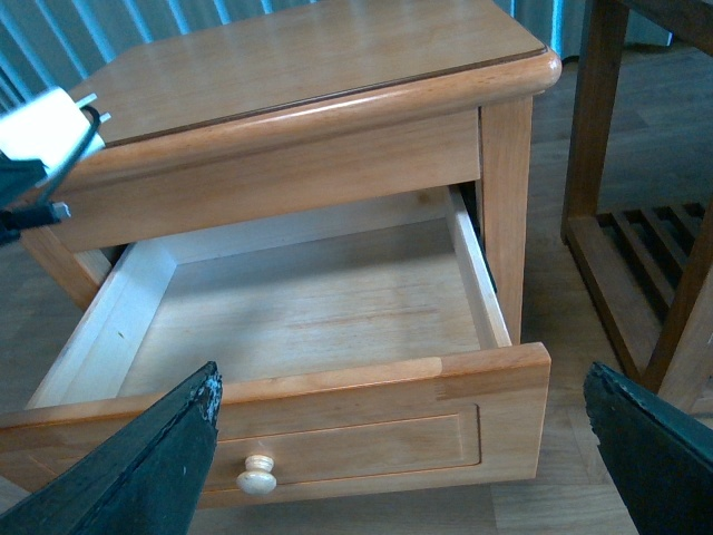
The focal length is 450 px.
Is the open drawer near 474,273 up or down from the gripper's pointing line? down
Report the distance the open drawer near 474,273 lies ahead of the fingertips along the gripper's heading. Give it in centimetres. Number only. 21
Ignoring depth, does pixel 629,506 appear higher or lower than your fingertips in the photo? lower
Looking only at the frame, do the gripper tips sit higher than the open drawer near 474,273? no
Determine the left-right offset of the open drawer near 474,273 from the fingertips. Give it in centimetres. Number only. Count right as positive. 8
